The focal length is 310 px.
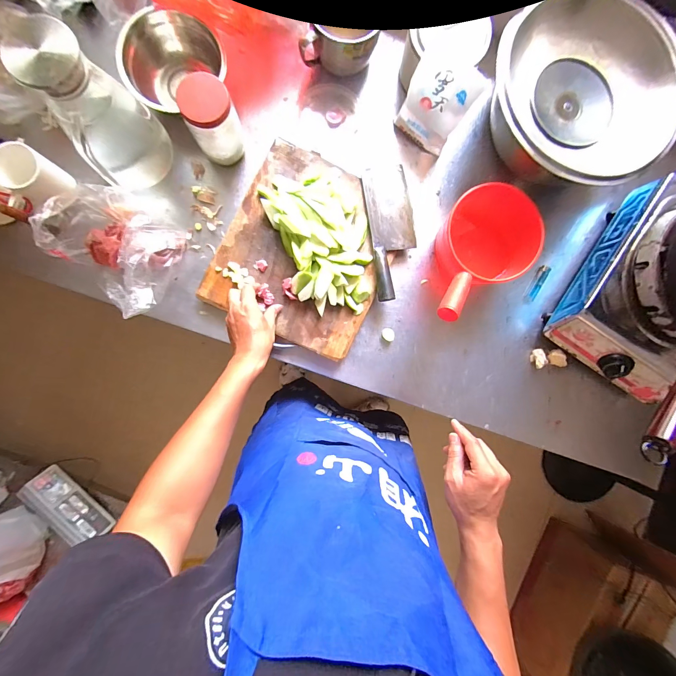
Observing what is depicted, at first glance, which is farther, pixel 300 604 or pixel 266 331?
pixel 266 331

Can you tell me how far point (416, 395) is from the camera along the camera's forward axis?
2.140 feet

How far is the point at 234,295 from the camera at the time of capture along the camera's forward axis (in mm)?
543

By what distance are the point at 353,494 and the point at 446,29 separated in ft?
2.484

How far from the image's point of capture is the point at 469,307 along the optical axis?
2.145 feet

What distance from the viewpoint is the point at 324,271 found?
1.866 feet

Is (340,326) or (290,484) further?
(340,326)

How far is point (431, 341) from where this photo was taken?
0.649 m

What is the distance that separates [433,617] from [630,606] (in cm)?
172.7

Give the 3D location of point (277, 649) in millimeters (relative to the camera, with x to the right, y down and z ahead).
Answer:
(-36, 187, 187)

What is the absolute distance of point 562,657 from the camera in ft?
4.062

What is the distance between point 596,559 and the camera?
4.089ft

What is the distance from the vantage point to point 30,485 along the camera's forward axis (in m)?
1.089

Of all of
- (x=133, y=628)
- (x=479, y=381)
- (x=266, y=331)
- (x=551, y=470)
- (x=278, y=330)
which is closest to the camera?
(x=133, y=628)

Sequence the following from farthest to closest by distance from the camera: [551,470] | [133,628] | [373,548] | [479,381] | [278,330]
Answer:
[551,470]
[479,381]
[278,330]
[373,548]
[133,628]

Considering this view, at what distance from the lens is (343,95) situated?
0.630 meters

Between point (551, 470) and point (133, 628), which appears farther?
point (551, 470)

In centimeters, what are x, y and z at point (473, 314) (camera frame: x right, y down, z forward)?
(28.5, -4.9, 65.6)

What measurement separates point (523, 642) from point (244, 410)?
159.1 centimetres

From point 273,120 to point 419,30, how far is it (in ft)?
0.991

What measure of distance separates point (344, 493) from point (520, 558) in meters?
1.704

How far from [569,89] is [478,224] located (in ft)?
0.881

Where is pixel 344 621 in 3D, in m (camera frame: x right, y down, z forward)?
(0.004, 0.193, 0.213)
